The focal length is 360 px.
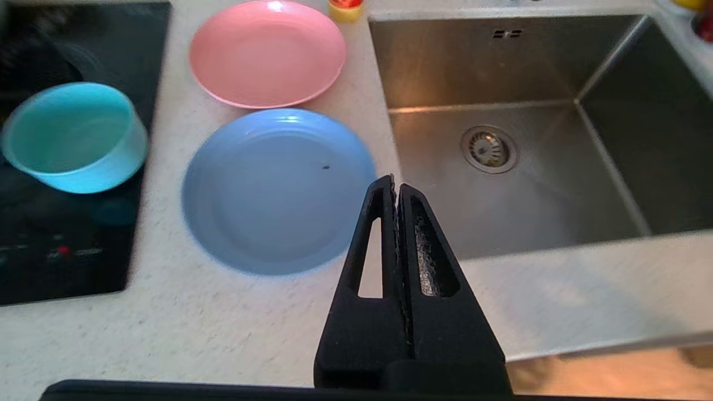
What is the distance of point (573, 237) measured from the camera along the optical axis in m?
0.646

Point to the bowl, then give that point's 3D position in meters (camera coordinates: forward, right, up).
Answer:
[73,136], at (0.392, -0.311, 0.075)

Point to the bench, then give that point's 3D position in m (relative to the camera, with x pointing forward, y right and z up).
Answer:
(222, 335), at (0.340, -0.128, -0.121)

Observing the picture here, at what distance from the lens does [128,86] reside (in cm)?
44.5

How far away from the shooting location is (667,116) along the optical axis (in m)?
0.616

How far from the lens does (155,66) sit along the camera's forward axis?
464mm

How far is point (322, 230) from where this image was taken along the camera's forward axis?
1.258ft

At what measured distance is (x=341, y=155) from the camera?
1.364 feet

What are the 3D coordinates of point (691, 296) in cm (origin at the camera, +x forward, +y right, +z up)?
(37.8, 34.6, -9.4)

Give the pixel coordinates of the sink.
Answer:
[528, 184]

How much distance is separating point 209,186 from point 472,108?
1.927 ft

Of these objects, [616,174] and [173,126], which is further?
[616,174]

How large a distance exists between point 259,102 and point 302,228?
17.1 cm

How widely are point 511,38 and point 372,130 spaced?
37.3 cm

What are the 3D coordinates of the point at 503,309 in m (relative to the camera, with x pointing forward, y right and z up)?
(0.363, 0.144, -0.103)

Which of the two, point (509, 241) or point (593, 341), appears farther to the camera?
point (509, 241)

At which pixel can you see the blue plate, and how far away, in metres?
(267, 194), 0.398 metres

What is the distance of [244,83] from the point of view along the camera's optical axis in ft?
1.519

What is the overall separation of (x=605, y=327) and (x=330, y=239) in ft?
0.949

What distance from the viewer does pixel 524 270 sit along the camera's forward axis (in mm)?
380

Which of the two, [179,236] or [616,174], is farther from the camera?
[616,174]

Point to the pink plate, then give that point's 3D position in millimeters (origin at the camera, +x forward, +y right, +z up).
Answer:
(267, 52), at (496, -125, 209)
